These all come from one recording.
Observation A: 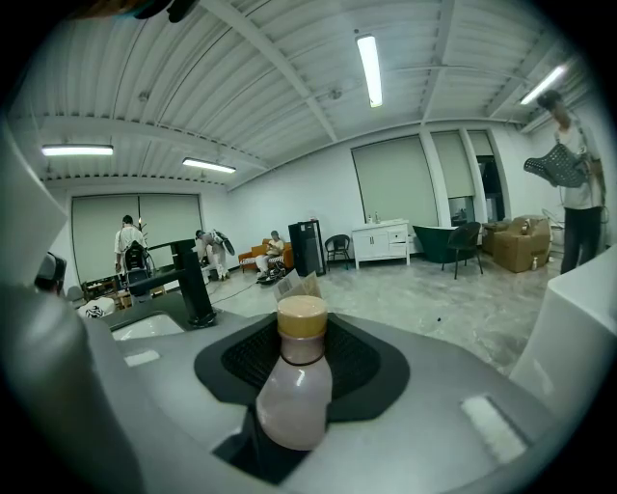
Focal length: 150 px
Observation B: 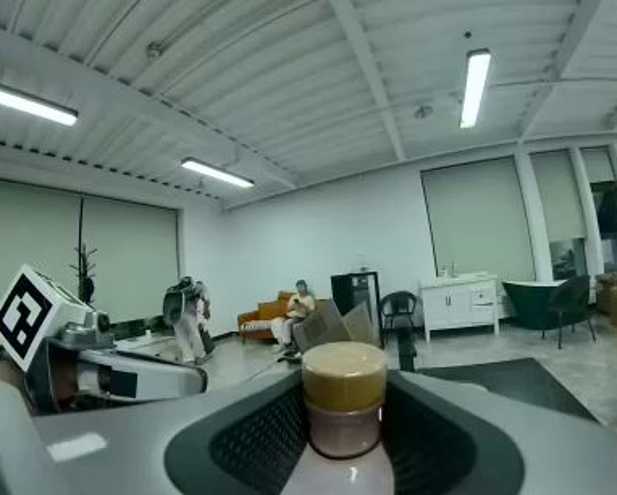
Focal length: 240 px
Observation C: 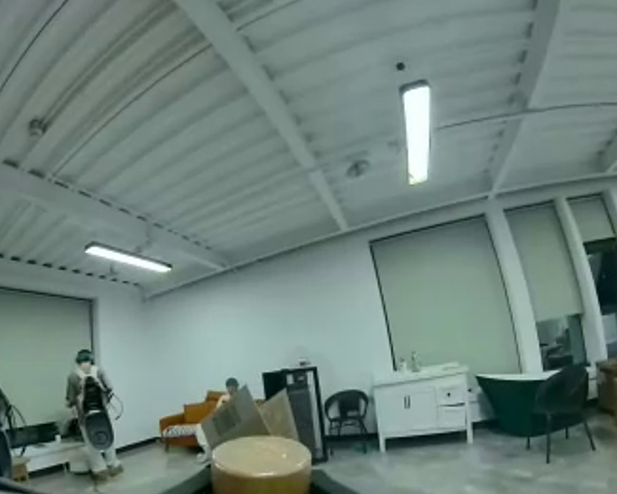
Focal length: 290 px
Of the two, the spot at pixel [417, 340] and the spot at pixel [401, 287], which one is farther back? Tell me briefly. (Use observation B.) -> Looks like the spot at pixel [401, 287].
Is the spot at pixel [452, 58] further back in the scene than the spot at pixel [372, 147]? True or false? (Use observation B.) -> False
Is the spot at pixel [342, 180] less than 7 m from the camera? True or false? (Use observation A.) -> True
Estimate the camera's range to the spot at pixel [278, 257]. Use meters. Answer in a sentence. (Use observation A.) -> I'd say 3.30 m.
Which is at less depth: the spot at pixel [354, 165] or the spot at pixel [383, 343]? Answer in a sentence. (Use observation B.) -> Pretty sure it's the spot at pixel [383, 343].
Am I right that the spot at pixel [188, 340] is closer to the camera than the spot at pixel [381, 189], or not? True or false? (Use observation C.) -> False
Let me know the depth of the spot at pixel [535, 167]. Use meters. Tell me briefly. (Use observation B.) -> 2.62 m from the camera.
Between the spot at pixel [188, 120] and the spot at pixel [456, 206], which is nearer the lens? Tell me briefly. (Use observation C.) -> the spot at pixel [188, 120]
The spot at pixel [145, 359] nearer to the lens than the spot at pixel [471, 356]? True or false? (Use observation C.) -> False
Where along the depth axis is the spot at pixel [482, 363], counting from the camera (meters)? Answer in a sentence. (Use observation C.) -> It's about 2.97 m away.
